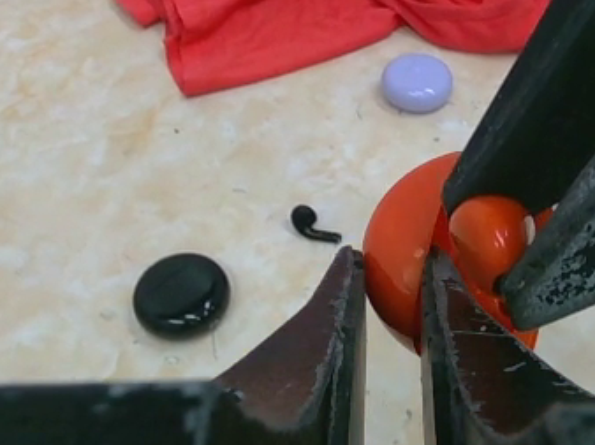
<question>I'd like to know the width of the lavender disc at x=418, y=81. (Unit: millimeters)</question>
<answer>48 millimeters wide.</answer>
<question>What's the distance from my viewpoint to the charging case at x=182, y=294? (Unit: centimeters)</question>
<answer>It's about 35 centimeters away.</answer>
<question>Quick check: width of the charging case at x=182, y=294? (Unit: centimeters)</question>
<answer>Around 5 centimeters across.</answer>
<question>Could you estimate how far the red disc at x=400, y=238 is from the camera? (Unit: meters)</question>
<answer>The depth is 0.14 meters.</answer>
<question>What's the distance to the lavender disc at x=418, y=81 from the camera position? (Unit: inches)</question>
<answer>18 inches, roughly.</answer>
